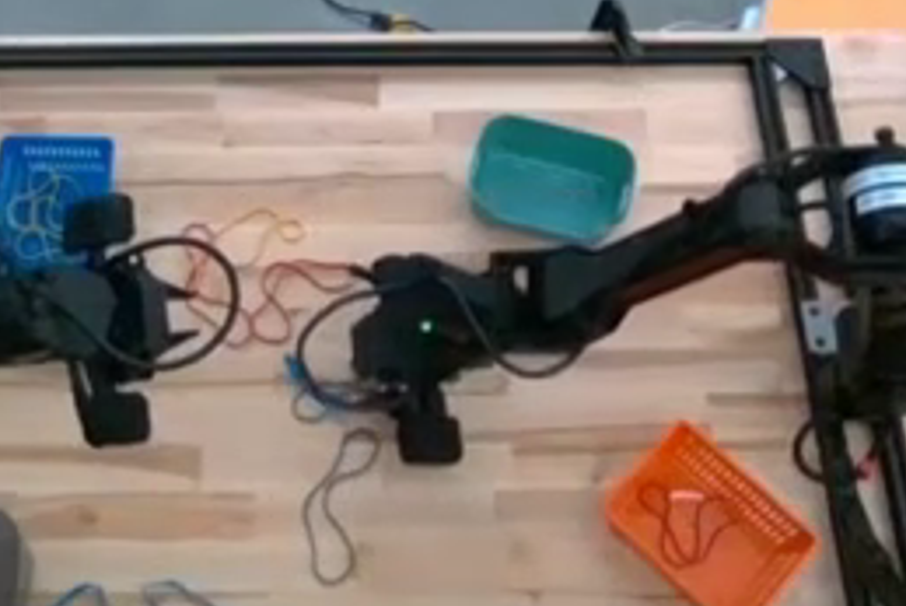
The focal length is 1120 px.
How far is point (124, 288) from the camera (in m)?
0.781
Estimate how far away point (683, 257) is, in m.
0.754
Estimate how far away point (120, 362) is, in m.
0.833
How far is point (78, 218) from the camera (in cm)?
85.1
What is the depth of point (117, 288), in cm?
78.4
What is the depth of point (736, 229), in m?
0.723
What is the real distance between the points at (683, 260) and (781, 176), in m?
0.083
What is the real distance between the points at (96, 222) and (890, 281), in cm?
54.7
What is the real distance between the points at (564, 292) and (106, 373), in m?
0.352
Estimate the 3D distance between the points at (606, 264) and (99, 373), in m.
0.387
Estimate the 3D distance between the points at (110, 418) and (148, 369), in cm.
4.6
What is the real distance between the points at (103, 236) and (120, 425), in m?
0.140
